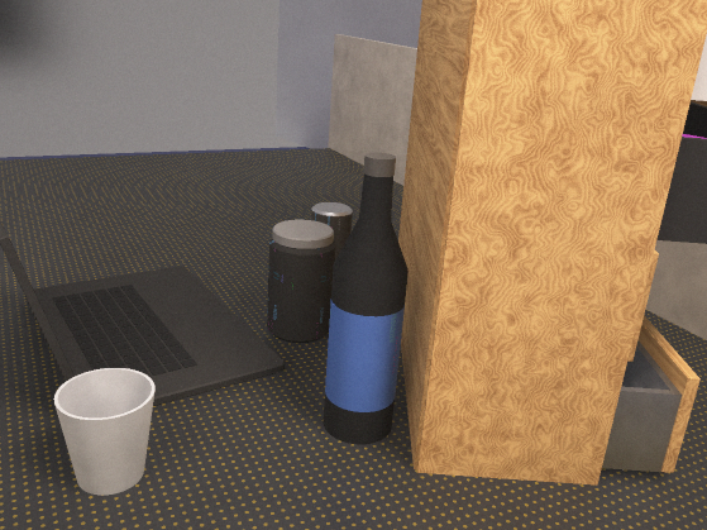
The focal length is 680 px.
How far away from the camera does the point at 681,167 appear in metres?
0.579

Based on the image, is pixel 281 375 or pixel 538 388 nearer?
pixel 538 388

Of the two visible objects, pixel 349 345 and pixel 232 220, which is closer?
pixel 349 345

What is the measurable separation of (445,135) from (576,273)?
170 mm

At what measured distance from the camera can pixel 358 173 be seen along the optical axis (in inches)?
71.04

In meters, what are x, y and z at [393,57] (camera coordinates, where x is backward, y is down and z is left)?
(-1.694, -0.523, -0.102)

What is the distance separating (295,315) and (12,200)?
2.707ft

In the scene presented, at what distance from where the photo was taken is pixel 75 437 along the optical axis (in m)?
0.590

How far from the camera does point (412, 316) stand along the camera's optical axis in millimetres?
797

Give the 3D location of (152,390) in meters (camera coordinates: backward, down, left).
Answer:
(-0.624, 0.115, 0.185)

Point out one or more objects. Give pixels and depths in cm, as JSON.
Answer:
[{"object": "cup", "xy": [111, 439], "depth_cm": 59.2}, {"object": "bottle", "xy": [366, 316], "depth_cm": 66.2}, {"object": "jar", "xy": [300, 280], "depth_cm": 87.2}, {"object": "laptop", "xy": [142, 325], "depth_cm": 90.0}]

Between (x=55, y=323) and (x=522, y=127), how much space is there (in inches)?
25.93

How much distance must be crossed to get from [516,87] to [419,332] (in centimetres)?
28.6

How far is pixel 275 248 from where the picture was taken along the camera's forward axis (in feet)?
2.866

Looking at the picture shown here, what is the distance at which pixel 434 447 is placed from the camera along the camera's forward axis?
0.670 m

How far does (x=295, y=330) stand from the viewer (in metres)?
0.899

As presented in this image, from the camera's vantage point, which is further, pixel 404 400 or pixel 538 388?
pixel 404 400

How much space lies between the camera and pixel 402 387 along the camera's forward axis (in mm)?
828
